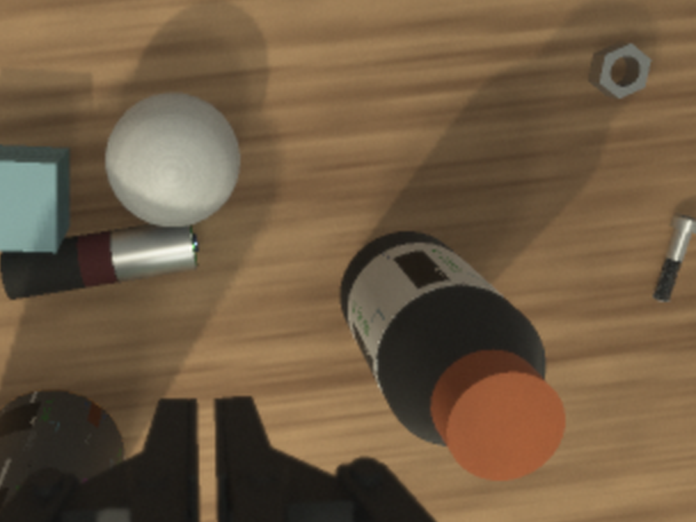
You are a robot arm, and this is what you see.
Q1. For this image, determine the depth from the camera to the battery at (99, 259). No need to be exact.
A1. I'd say 25 cm.

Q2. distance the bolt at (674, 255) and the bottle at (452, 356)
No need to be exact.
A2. About 13 cm.

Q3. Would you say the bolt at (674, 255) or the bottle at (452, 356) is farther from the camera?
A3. The bolt is further.

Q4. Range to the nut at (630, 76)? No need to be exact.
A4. I'd say 28 cm.

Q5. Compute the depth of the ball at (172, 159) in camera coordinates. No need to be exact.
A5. The camera is 22 cm from the ball at (172, 159).

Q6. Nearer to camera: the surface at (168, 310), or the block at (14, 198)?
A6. The nearer one is the block at (14, 198).

